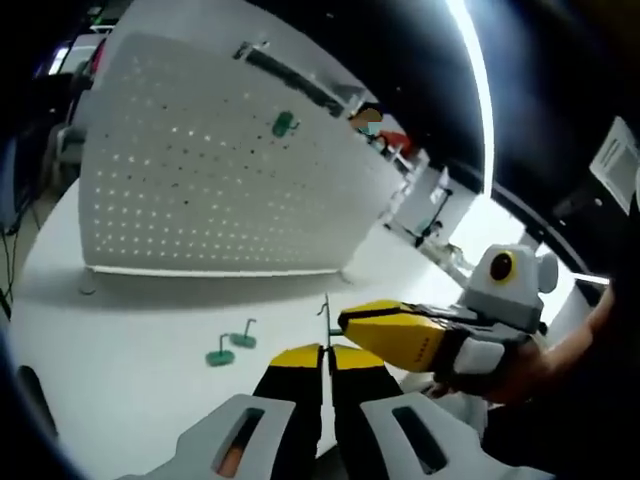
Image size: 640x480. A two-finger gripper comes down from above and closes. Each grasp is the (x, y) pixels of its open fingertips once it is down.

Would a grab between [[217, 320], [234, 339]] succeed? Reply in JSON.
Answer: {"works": false, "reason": "misses"}

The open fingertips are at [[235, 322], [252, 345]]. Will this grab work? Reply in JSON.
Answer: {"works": true}

